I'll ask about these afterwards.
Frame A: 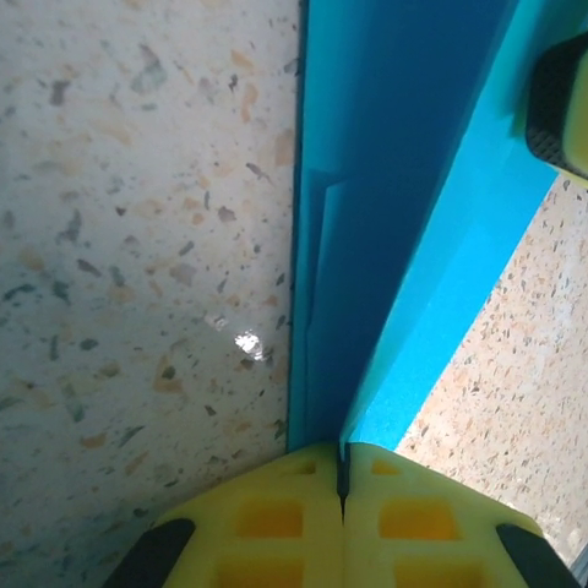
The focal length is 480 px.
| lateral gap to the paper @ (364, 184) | 0.3 centimetres to the right |
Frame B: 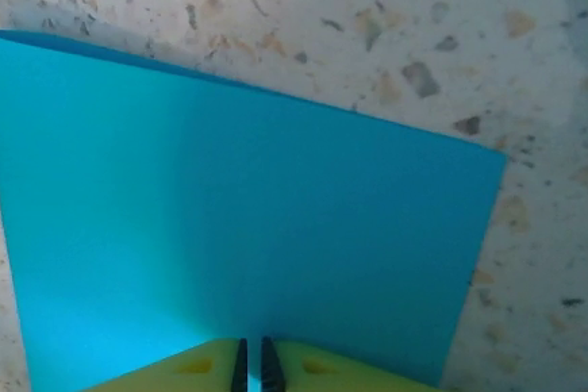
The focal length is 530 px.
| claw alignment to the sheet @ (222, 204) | 0.6 centimetres to the left, 3.0 centimetres up |
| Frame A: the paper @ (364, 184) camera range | 7.4 centimetres |
